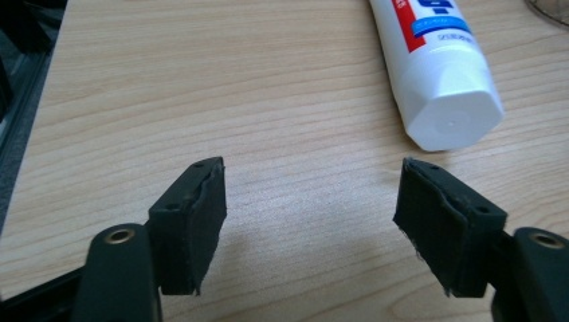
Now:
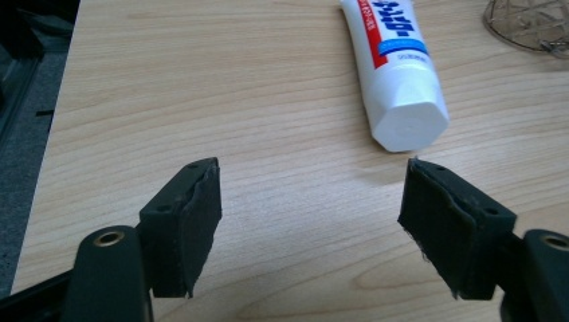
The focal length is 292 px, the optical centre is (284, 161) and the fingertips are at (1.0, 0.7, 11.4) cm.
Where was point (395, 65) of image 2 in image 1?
[435, 46]
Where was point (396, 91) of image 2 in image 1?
[438, 78]
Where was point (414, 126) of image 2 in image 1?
[458, 120]
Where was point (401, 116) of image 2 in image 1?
[445, 108]
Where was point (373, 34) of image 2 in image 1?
[404, 12]
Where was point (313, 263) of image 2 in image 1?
[337, 286]
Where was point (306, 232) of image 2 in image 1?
[327, 247]
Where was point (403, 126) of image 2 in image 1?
[445, 121]
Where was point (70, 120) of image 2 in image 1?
[56, 114]
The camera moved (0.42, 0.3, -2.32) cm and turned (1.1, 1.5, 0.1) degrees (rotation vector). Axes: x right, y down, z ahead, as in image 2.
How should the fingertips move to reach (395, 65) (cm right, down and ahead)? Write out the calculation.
In image 1: (435, 46)
Lens distortion: small
Without the rotation = (435, 46) rotated by (-1.1, -1.5, -0.1) degrees = (424, 54)
Parallax in x = 424 - 395 = 29 px
Pixels from centre = 424 - 284 = 140 px
Depth = (focal length * move right - pixels from centre * move ahead) / parallax = (292 * 0.42 - 140 * (-2.32)) / 29 = (122.64 - (-324.8)) / 29 = 447.44 / 29 = 15.4 cm
Right of the camera = (x - centre x) * depth / focal length = (395 - 284) * 15.4 / 292 = 5.9 cm
Down from the camera = (y - centre y) * depth / focal length = (65 - 161) * 15.4 / 292 = -5.1 cm
Offset = (right, down, depth) - fingertips = (5.9, -5.1, 15.4) - (1.0, 0.7, 11.4) = (4.9, -5.8, 4.0) cm
Between the fingers? no
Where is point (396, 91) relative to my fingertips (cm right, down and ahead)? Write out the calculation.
In image 1: (438, 78)
Lens distortion: small
Without the rotation = (438, 78) rotated by (-1.1, -1.5, -0.1) degrees = (427, 85)
Parallax in x = 427 - 396 = 31 px
Pixels from centre = 427 - 284 = 143 px
Depth = (focal length * move right - pixels from centre * move ahead) / parallax = (292 * 0.42 - 143 * (-2.32)) / 31 = (122.64 - (-331.76)) / 31 = 454.4 / 31 = 14.7 cm
Right of the camera = (x - centre x) * depth / focal length = (396 - 284) * 14.7 / 292 = 5.6 cm
Down from the camera = (y - centre y) * depth / focal length = (91 - 161) * 14.7 / 292 = -3.5 cm
Offset = (right, down, depth) - fingertips = (5.6, -3.5, 14.7) - (1.0, 0.7, 11.4) = (4.6, -4.2, 3.3) cm
Between the fingers? no
